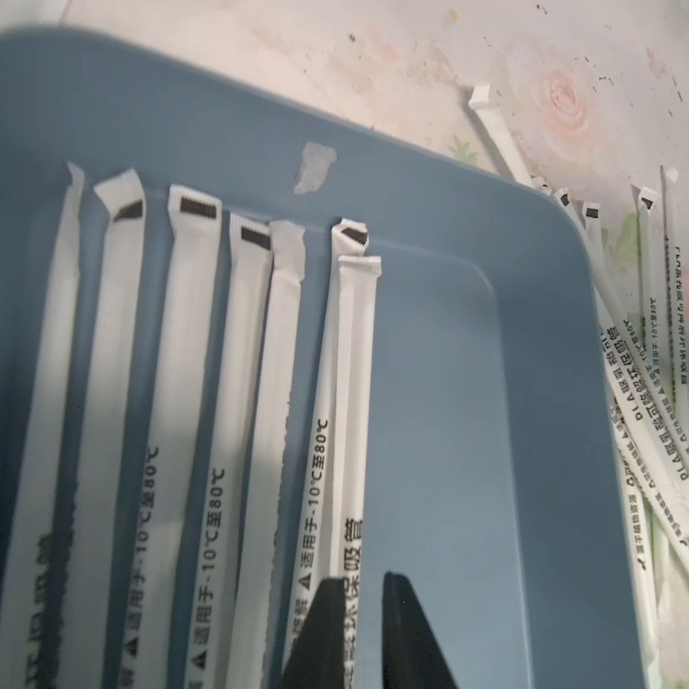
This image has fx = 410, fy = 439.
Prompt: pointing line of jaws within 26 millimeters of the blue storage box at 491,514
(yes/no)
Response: No

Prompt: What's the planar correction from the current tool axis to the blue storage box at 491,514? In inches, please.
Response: right 2.0 / down 1.6

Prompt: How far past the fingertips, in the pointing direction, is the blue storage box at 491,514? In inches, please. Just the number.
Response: 2.2

